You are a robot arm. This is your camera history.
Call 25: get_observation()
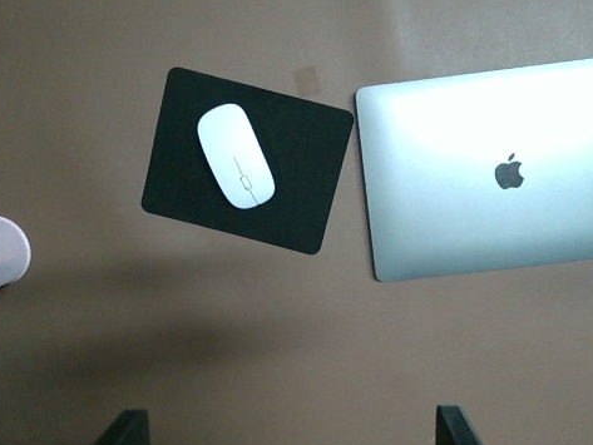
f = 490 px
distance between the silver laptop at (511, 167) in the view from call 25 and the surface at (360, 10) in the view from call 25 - 228 millimetres
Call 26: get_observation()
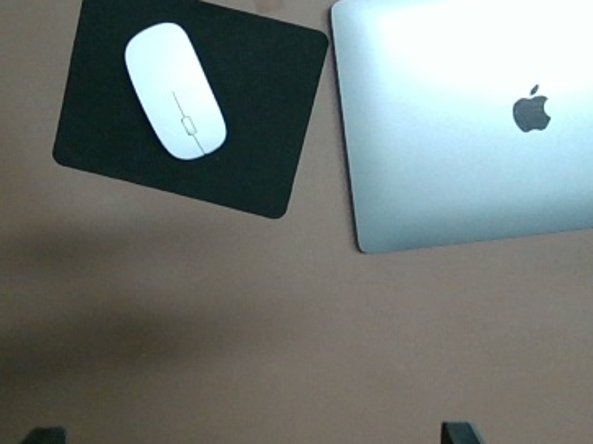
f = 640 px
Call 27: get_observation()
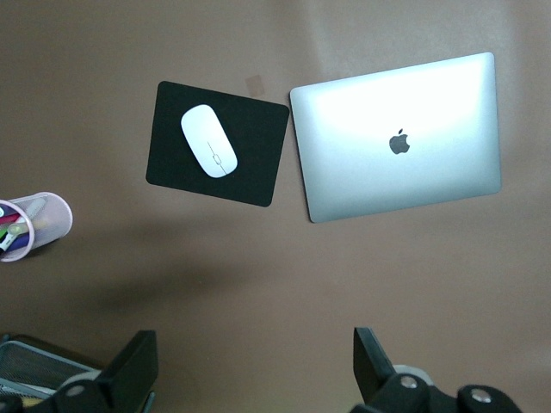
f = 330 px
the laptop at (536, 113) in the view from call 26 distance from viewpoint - 511 millimetres
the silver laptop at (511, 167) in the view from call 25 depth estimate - 501 millimetres
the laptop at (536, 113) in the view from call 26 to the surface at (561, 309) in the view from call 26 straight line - 172 millimetres
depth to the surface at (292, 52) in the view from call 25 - 516 millimetres
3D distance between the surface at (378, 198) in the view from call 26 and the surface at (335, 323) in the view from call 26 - 118 millimetres
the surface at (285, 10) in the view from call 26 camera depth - 509 millimetres
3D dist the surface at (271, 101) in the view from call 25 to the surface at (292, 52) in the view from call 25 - 55 millimetres
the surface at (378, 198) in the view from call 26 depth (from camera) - 530 millimetres
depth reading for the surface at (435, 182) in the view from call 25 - 511 millimetres
